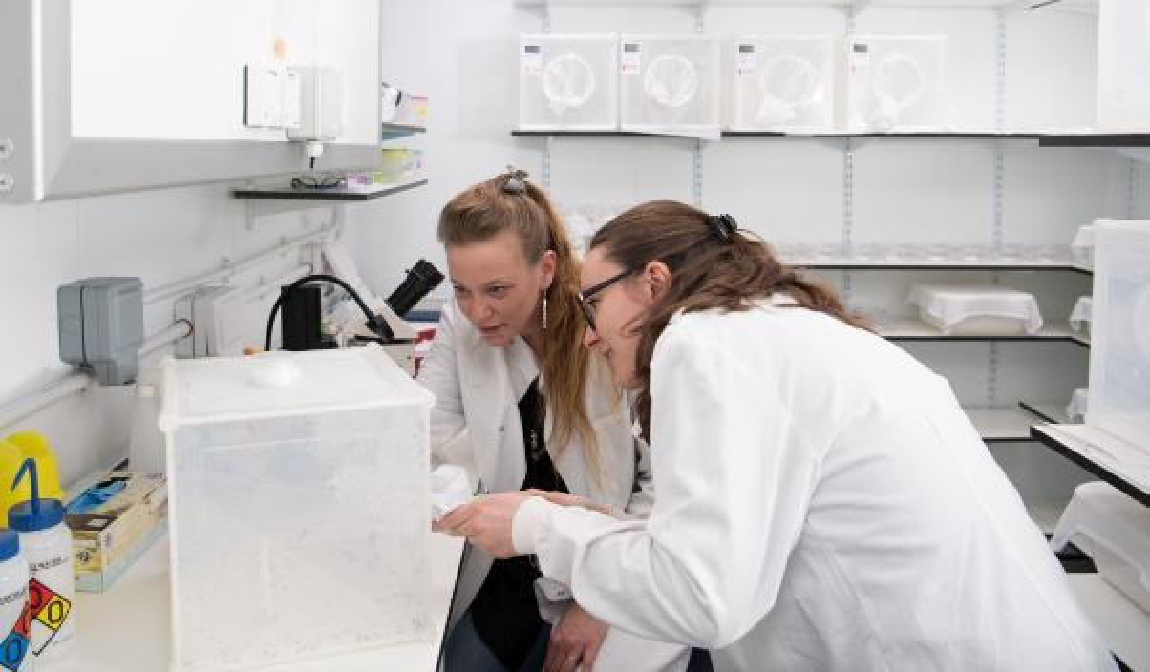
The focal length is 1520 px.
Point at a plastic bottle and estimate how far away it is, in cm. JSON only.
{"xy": [46, 569], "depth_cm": 170.7}
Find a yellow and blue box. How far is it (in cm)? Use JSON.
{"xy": [115, 525], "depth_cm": 190.5}
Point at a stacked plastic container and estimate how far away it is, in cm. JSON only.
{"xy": [977, 310], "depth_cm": 384.2}
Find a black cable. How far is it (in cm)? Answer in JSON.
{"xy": [346, 287], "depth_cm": 271.0}
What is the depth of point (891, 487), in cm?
171.7
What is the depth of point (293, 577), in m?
1.748
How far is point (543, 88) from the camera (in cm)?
371.9
